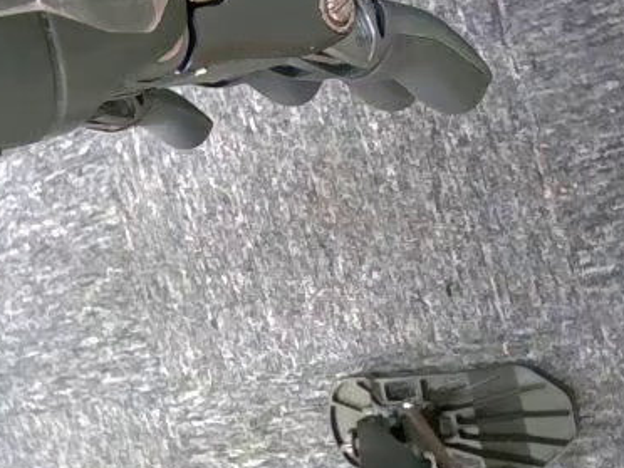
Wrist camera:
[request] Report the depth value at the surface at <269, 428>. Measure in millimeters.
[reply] Approx. 815 mm.
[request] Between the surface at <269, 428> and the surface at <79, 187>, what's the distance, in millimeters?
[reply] Approx. 391 mm.
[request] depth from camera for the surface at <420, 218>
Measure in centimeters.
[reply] Approx. 70.2 cm.
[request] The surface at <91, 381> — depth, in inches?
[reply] Approx. 37.4 in.
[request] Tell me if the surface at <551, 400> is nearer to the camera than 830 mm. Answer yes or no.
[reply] Yes.
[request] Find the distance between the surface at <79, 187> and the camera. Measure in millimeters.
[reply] Approx. 921 mm.
